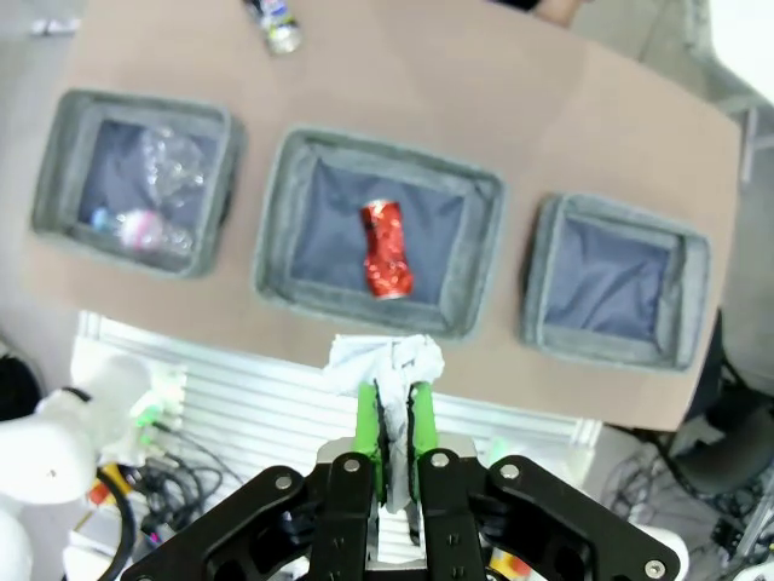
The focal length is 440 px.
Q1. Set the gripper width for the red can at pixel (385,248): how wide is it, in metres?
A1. I'd put it at 0.048 metres.

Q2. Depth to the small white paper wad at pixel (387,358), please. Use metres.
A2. The depth is 0.147 metres.

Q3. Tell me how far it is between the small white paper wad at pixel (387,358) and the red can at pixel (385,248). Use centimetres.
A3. Roughly 41.4 centimetres.

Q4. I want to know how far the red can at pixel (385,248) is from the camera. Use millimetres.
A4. It's 552 millimetres away.

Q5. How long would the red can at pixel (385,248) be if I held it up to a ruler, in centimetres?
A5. I'd put the red can at pixel (385,248) at 12.4 centimetres.

